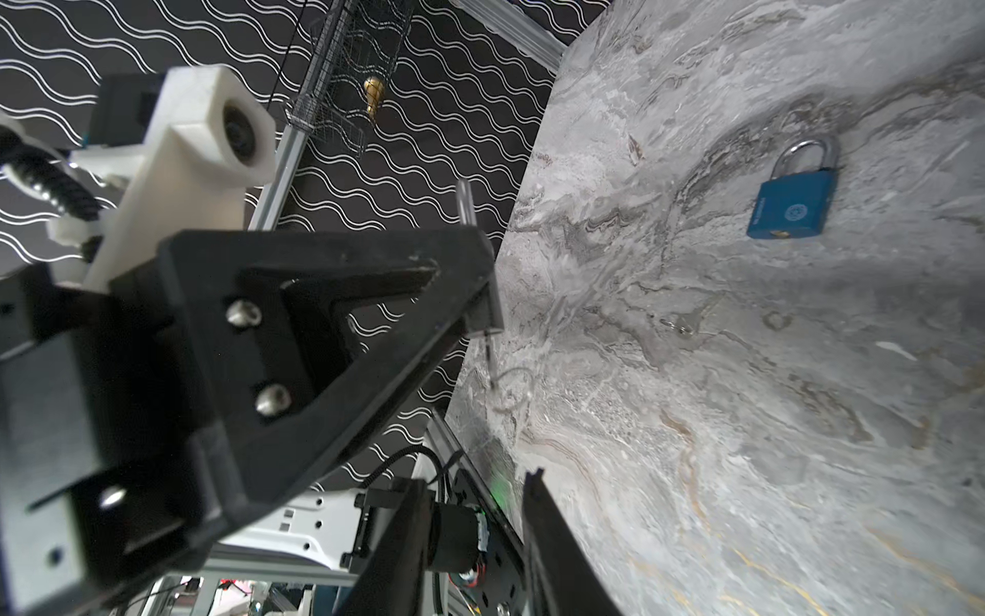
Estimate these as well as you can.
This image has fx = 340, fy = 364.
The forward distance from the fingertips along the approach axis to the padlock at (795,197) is 149 millimeters.
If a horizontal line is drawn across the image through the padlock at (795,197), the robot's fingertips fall below it.
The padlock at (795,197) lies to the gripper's right.
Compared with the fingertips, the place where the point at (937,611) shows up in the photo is lower.
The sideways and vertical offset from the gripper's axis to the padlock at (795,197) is 198 millimeters right and 45 millimeters up.
